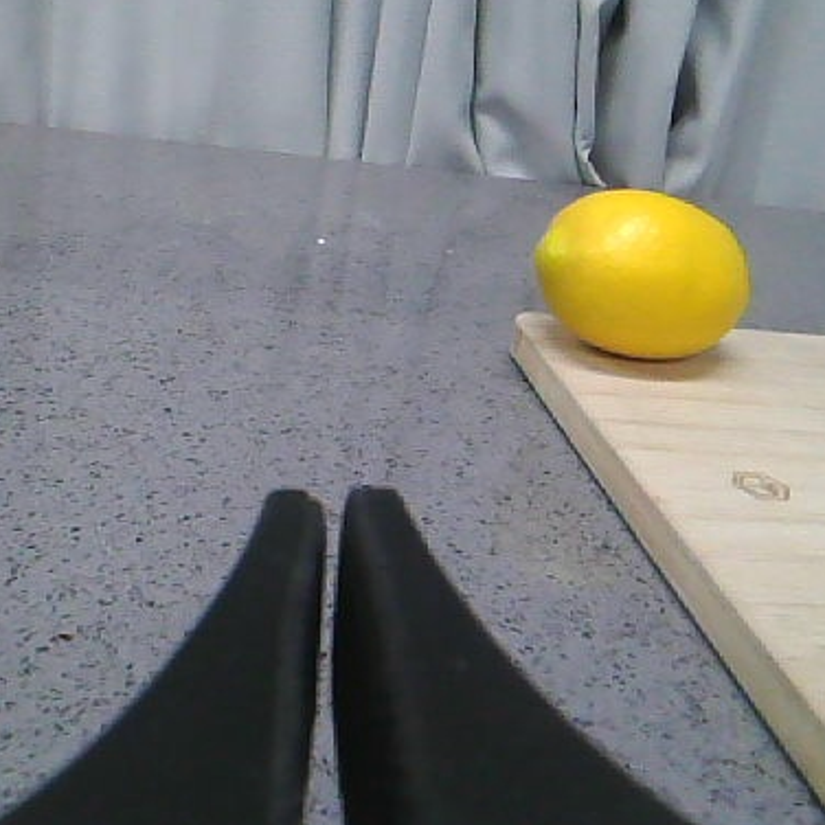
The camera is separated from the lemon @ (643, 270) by 39 cm.
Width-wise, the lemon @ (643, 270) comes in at 8 cm.
